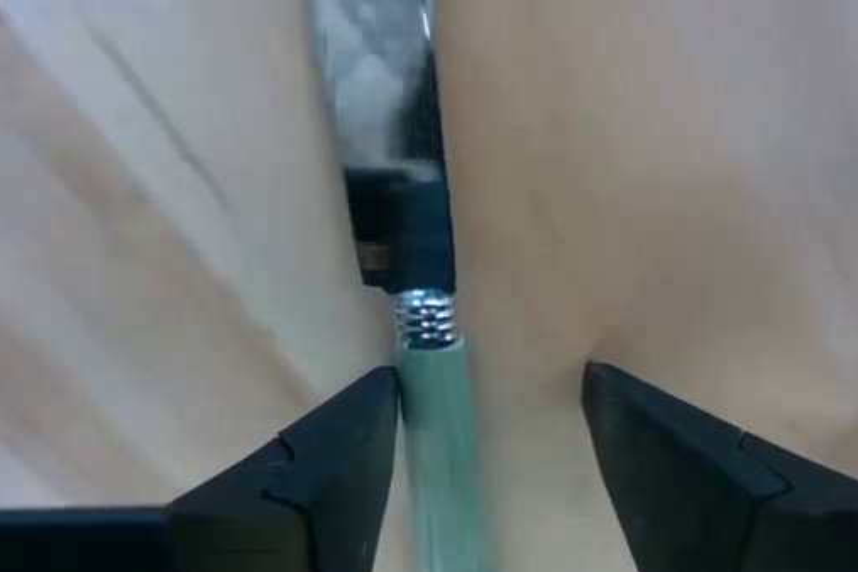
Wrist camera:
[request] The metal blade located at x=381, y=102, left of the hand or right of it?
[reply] Left.
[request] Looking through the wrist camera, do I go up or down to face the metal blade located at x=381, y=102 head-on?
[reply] Up.
